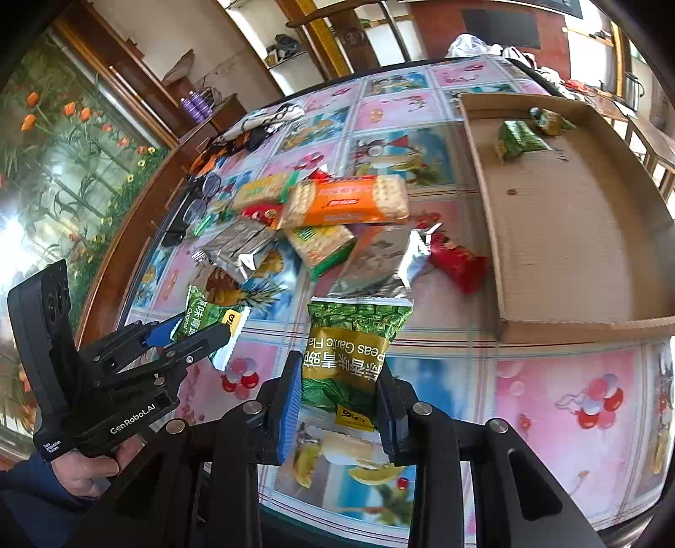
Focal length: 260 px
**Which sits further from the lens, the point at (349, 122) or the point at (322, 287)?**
I'd go with the point at (349, 122).

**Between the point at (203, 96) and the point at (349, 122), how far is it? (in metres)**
Just about 1.538 metres.

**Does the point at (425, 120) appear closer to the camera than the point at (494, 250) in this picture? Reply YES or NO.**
NO

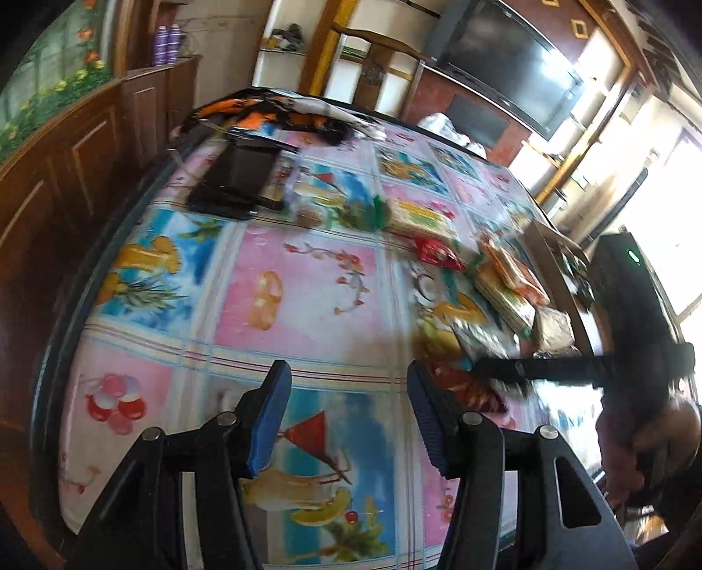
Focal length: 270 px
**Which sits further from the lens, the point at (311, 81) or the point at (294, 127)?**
I'd go with the point at (311, 81).

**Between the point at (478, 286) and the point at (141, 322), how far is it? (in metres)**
Just about 0.329 metres.

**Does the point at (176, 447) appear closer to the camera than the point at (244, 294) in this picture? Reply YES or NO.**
YES

